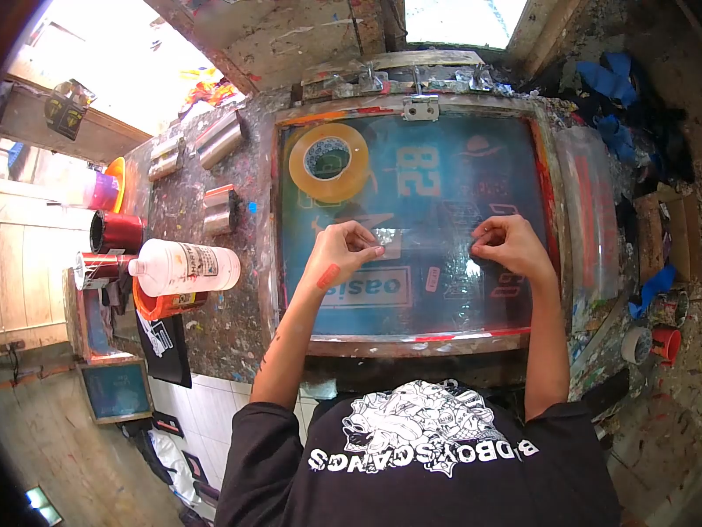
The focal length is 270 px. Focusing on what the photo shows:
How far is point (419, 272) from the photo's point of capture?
44.3 cm

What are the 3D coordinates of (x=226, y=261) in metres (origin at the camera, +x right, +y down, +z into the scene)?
(-0.229, -0.004, 0.458)

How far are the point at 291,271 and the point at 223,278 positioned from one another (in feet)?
0.43

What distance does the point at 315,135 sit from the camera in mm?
423

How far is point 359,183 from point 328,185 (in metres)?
0.05

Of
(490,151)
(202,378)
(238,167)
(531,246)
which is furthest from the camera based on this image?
(202,378)

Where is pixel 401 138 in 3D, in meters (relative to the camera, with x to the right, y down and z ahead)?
(0.087, -0.227, 0.446)

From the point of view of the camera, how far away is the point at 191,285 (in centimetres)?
37.4

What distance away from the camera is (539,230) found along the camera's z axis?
0.40 metres

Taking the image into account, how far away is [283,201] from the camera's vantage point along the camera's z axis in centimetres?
49.0

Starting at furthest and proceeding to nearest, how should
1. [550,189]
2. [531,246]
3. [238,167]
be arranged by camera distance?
1. [238,167]
2. [550,189]
3. [531,246]

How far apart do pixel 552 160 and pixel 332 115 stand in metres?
0.41

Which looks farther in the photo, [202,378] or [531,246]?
[202,378]

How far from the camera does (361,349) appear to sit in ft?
1.39

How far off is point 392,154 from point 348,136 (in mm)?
88

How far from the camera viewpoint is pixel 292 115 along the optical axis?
0.45m

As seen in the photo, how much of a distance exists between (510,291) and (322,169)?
402mm

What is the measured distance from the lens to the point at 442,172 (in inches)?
17.12

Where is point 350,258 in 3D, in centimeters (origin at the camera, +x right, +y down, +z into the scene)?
(-0.1, -0.8, 39.2)

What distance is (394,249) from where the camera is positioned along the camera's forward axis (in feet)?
1.48

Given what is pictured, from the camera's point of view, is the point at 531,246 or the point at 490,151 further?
the point at 490,151

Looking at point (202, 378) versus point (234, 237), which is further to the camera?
point (202, 378)

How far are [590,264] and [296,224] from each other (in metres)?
0.58
